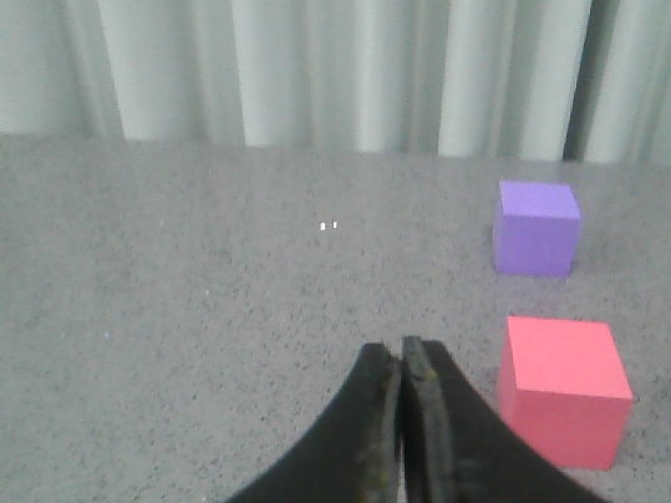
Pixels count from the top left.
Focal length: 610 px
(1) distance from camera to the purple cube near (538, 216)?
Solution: 483 mm.
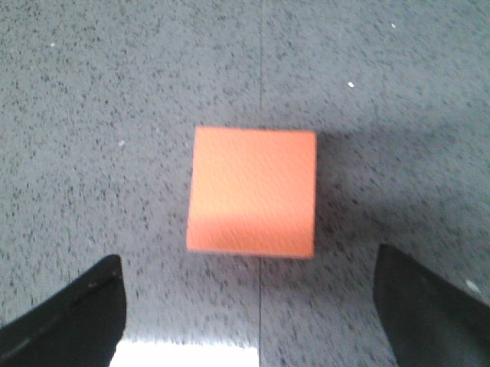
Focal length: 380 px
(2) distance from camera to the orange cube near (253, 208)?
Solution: 180 mm.
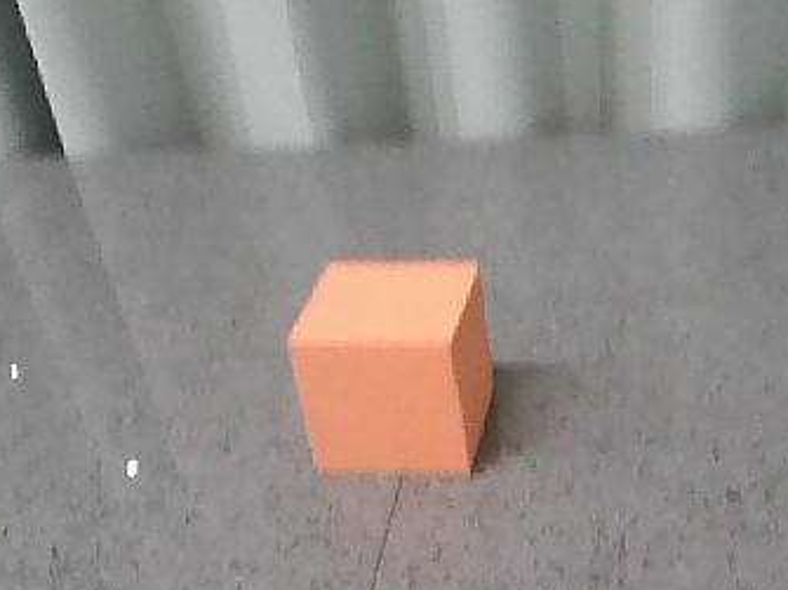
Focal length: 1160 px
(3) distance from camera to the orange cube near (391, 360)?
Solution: 412 mm.
